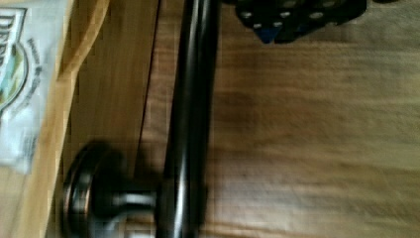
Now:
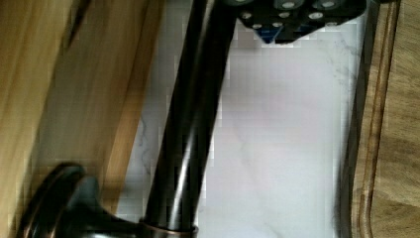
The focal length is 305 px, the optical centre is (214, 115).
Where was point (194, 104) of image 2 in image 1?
moved
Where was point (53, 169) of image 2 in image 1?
on the gripper
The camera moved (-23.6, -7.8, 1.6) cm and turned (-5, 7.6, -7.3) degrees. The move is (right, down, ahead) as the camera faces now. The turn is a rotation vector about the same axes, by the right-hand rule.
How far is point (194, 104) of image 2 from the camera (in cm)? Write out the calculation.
Match in image 1: it moved, so can't triangulate
Depth: about 11.0 cm
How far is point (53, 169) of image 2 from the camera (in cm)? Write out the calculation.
Match in image 1: it moves with the camera, so can't triangulate
Depth: about 10.8 cm
